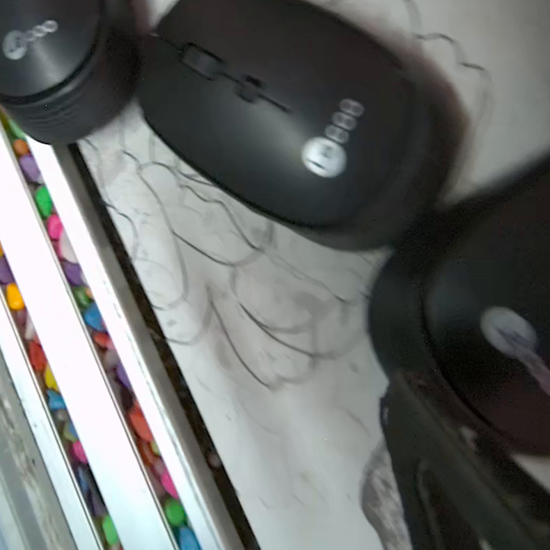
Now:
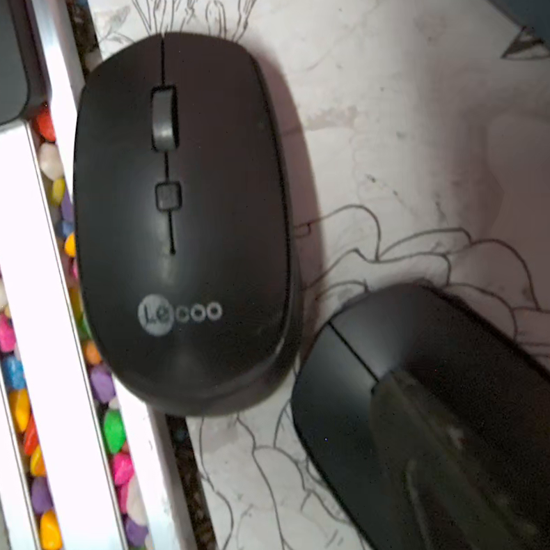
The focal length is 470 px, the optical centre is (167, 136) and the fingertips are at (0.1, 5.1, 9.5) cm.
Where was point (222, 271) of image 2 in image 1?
out of view
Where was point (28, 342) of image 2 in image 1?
out of view
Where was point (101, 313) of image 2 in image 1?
out of view
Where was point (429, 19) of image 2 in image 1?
out of view
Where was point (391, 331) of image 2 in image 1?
[192, 13]
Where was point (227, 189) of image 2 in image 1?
out of view
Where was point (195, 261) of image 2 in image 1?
out of view
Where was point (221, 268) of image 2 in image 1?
out of view
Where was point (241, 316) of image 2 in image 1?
[68, 21]
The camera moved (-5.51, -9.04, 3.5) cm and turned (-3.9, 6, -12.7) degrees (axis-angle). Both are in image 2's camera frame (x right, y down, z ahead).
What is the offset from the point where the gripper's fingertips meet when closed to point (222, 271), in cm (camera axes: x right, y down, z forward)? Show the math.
Match in image 1: out of view, so can't triangulate
Estimated depth ~ 11.0 cm
Right of the camera ~ 1.3 cm
Down from the camera ~ 3.0 cm
Offset = (right, down, depth) - fingertips = (1.3, 3.0, 11.0) - (0.1, 5.1, 9.5) = (1.2, -2.1, 1.5) cm
Between the fingers? no
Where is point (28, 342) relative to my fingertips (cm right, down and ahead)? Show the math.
Match in image 1: out of view, so can't triangulate
Estimated depth ~ 15.2 cm
Right of the camera ~ -4.5 cm
Down from the camera ~ 6.2 cm
Offset = (right, down, depth) - fingertips = (-4.5, 6.2, 15.2) - (0.1, 5.1, 9.5) = (-4.6, 1.1, 5.7) cm
Between the fingers? no
